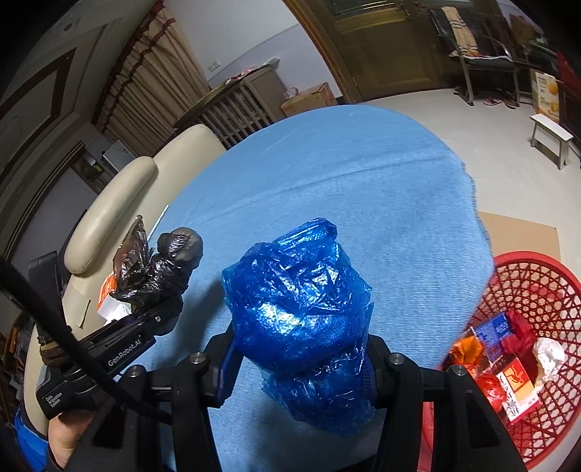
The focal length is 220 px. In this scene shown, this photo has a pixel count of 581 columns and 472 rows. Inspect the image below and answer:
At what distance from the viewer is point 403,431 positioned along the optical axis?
4.0 cm

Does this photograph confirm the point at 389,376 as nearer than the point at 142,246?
Yes

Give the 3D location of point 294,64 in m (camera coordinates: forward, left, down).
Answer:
(1.763, -0.009, -2.093)

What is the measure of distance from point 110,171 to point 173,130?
5.368ft

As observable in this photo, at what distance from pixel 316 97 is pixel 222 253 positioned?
204.8 centimetres

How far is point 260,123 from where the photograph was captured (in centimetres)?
190.2

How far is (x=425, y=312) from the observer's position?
14.5cm

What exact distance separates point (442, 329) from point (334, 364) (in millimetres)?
104

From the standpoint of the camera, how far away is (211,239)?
14.99 inches

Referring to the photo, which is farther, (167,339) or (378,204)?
(167,339)

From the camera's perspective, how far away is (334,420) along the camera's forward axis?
81mm

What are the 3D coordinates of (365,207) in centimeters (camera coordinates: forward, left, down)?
(23.8, -8.1, -5.5)

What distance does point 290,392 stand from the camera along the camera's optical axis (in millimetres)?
87

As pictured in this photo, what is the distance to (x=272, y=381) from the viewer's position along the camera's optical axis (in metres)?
0.093

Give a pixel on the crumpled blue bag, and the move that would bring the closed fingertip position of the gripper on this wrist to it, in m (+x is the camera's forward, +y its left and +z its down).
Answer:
[297, 309], offset (-0.048, 0.000, -0.017)

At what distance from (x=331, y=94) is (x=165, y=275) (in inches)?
100.47

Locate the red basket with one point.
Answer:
[537,291]

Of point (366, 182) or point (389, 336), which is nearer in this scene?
point (389, 336)

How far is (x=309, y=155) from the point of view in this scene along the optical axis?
0.381 meters
